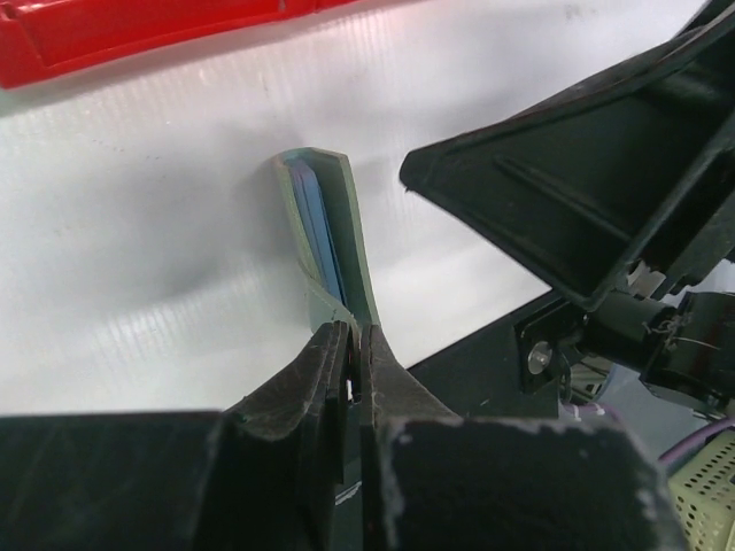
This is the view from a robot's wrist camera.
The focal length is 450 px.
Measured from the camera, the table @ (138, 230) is 20.3 cm away.
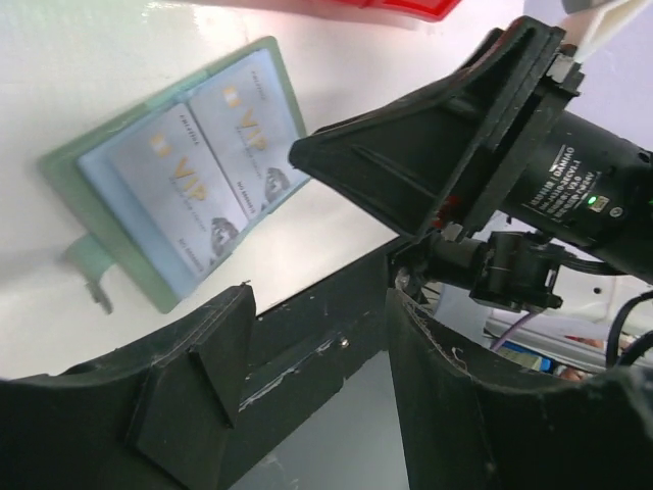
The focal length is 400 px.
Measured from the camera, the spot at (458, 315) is 64.6 cm away.
